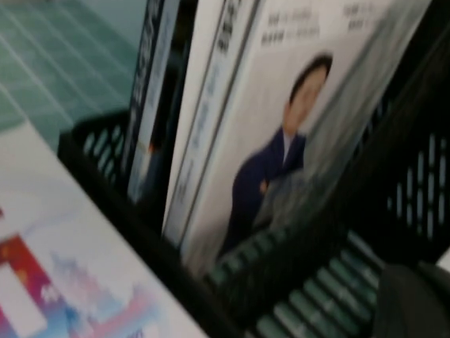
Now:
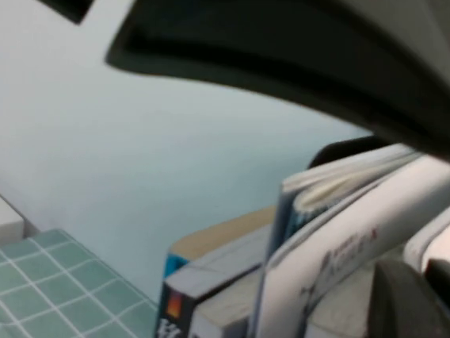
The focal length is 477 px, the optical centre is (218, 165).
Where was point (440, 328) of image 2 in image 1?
on the gripper
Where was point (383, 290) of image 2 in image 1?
on the gripper
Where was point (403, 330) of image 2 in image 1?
on the gripper
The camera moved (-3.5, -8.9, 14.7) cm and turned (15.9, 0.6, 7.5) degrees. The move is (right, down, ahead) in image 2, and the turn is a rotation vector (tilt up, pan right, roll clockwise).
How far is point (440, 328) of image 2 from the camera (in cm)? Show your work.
Same point in image 1: it moves with the camera, so can't triangulate
Depth ~ 8.3 cm
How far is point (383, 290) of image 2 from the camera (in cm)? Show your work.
Same point in image 1: it moves with the camera, so can't triangulate
Depth ~ 10.2 cm
